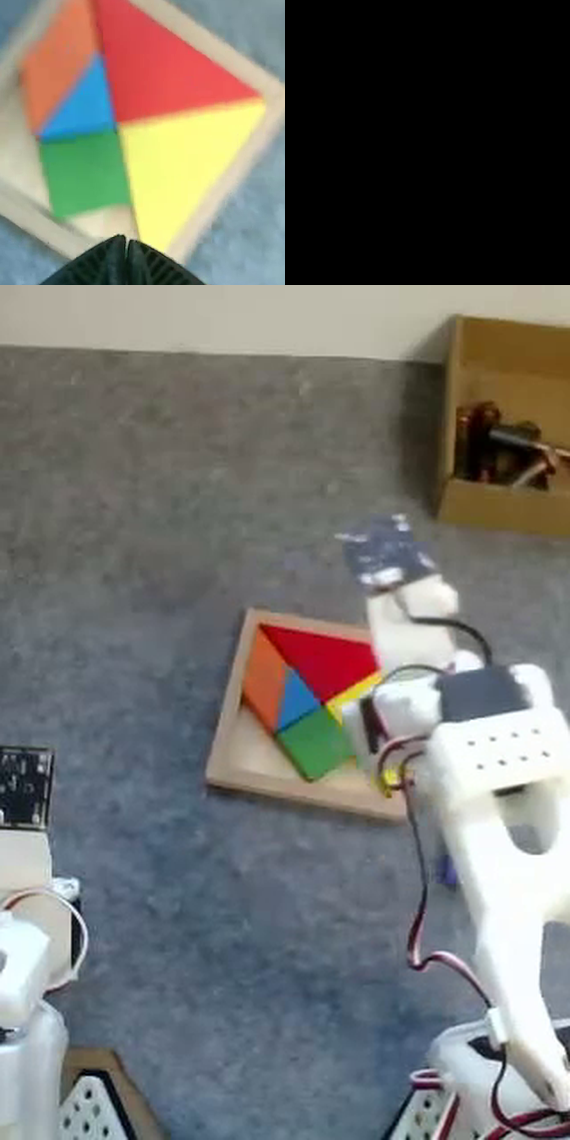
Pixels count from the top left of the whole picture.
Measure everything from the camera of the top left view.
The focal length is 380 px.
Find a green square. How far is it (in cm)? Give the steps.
Pixel: (85, 173)
Edges: (46, 182), (123, 166)
Size in pixels = sqrt((123 - 46)^2 + (182 - 166)^2) = 79 px
Real size: about 3.5 cm
Depth = focal length * real size / size in pixels = 380 * 3.5 / 79 = 16.8 cm
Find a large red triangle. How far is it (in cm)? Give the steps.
Pixel: (152, 67)
Edges: (116, 118), (174, 35)
Size in pixels = sqrt((174 - 116)^2 + (118 - 35)^2) = 101 px
Real size: about 4.5 cm
Depth = focal length * real size / size in pixels = 380 * 4.5 / 101 = 16.9 cm
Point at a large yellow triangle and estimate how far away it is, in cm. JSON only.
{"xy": [182, 172], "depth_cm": 17.3}
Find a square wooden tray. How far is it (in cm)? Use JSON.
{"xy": [279, 100], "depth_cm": 17.5}
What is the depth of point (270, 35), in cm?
18.3
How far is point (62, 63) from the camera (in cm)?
16.8
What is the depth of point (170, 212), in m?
0.17
